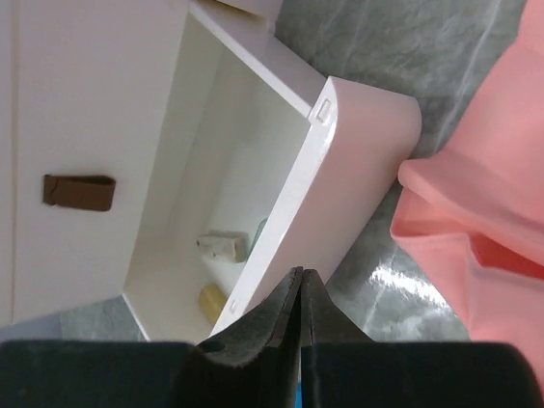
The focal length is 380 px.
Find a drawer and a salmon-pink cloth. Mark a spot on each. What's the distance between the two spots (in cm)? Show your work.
Drawer: pixel (247, 140), depth ≈ 30.0 cm
Salmon-pink cloth: pixel (506, 217), depth ≈ 16.0 cm
Offset in the image plane ≈ 15.0 cm
Depth offset = 30.0 - 16.0 = 14.0 cm
Straight-line distance = √(offset in the image plane² + depth offset²) = √(15.0² + 14.0²) = 20.5 cm
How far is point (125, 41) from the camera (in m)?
0.20
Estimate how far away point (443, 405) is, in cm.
3.0
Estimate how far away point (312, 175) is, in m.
0.17
